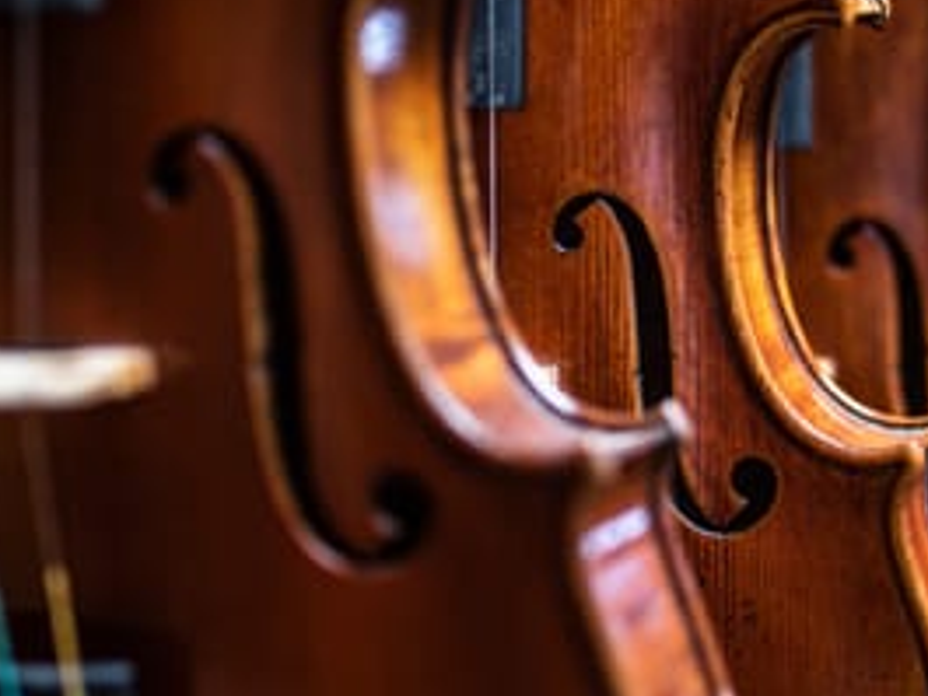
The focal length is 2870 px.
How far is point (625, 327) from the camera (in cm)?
59.2
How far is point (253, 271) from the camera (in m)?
0.41
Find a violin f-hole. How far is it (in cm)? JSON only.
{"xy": [281, 351], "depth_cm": 40.9}
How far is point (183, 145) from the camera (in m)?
0.41
